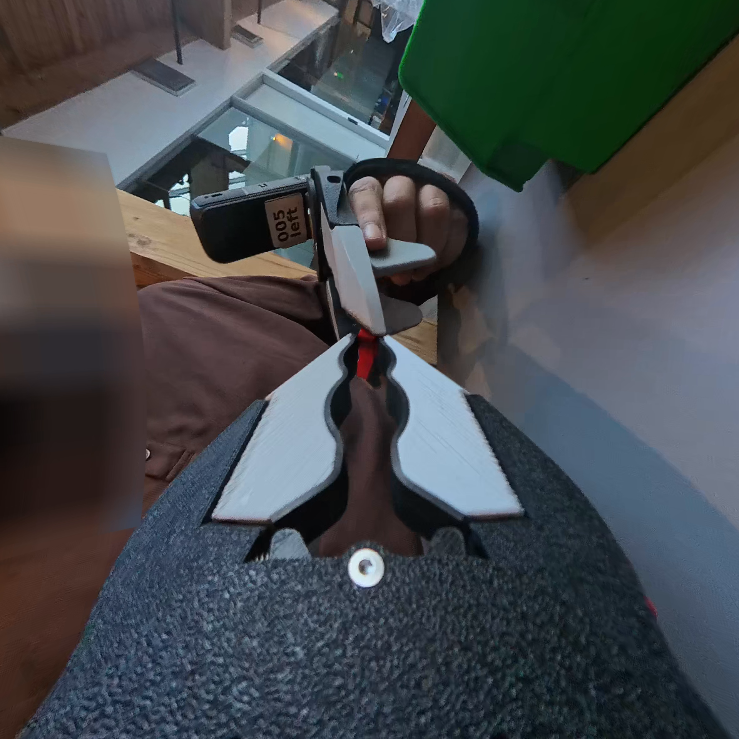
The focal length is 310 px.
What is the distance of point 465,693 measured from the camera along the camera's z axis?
0.129 feet

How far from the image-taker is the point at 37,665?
0.19 meters

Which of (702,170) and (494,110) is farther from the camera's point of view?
(494,110)

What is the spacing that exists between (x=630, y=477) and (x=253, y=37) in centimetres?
642.8

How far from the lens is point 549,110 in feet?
0.41

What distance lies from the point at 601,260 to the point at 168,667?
0.572 ft

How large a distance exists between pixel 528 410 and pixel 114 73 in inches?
183.40

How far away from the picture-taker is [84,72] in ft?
9.05

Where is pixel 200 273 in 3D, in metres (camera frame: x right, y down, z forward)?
(-0.338, -0.192, 0.621)

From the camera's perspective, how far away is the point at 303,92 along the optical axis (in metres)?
4.11

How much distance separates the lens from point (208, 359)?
0.30 m

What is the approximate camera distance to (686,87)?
11.8 centimetres

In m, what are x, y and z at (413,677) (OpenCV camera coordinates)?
(0.006, 0.040, 0.041)

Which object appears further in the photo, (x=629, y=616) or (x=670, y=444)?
(x=670, y=444)

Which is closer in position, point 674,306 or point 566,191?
point 674,306

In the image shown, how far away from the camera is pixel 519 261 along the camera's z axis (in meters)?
0.18

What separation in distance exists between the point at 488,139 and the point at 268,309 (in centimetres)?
30.5
